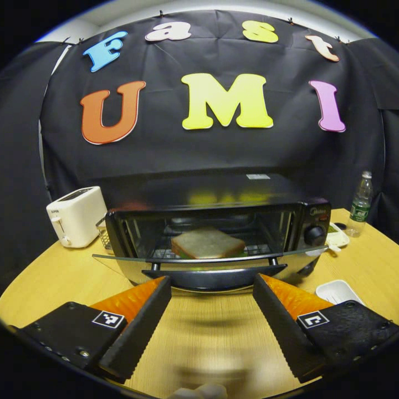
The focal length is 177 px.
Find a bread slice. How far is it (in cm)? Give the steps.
Pixel: (206, 243)
Opposite edges: (171, 244), (244, 241)
Size in pixels = sqrt((244 - 171)^2 + (244 - 241)^2) = 73 px
Real size ≈ 13.3 cm
Depth = focal length * real size / size in pixels = 177 * 13.3 / 73 = 32.2 cm
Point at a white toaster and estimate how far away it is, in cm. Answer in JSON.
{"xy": [77, 216], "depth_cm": 37.1}
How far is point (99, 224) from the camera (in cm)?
37.0
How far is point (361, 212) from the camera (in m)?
0.36
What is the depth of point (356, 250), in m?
0.34
